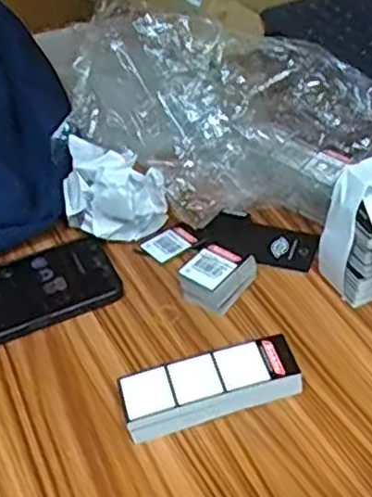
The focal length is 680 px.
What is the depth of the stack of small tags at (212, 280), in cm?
54.5
